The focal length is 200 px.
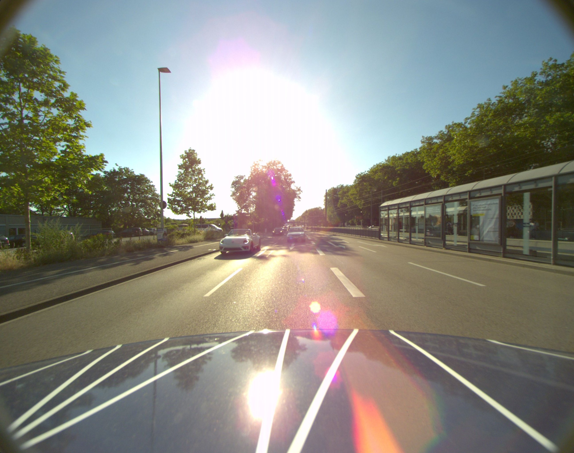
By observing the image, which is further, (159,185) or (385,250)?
(159,185)

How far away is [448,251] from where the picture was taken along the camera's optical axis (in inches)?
394

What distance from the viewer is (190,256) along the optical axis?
10819mm

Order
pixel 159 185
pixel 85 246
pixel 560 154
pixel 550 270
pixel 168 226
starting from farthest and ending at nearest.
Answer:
pixel 168 226 → pixel 560 154 → pixel 159 185 → pixel 85 246 → pixel 550 270

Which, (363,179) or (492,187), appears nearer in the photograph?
(492,187)

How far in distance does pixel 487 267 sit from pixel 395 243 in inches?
307

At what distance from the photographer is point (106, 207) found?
42646mm

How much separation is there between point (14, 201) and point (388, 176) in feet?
167

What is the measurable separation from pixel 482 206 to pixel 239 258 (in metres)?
10.9

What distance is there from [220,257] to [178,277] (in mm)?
4177

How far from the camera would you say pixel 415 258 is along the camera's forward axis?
31.0ft

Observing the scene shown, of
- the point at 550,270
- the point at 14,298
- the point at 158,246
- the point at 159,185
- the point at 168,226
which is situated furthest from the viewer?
the point at 168,226

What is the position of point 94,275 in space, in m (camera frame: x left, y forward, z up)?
(6.39, 6.66, -1.53)

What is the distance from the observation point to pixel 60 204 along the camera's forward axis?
782cm

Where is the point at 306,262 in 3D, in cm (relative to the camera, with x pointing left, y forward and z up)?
(-84, 921, -152)

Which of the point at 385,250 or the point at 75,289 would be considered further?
the point at 385,250

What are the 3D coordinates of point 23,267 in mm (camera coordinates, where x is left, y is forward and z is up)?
(9358, 7127, -1385)

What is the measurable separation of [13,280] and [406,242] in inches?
692

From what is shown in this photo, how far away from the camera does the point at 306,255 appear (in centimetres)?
1114

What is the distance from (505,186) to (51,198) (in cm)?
1680

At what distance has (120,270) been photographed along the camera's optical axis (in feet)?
24.2

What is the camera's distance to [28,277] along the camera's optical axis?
20.3 feet

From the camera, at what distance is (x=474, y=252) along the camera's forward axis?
956cm
